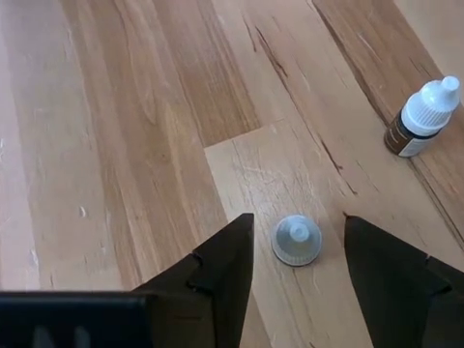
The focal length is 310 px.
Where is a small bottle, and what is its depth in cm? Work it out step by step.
Location: (423, 116)
Opposite edges: (408, 100), (440, 130)
Span in the image = √((440 − 408)² + (130 − 100)²) = 44 px
True span ≈ 1.7 cm
Depth = focal length × true span ÷ span in the image = 310 × 1.7 ÷ 44 = 12.0 cm
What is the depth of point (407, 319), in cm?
6.8
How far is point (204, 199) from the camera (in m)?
0.148
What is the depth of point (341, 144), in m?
0.155
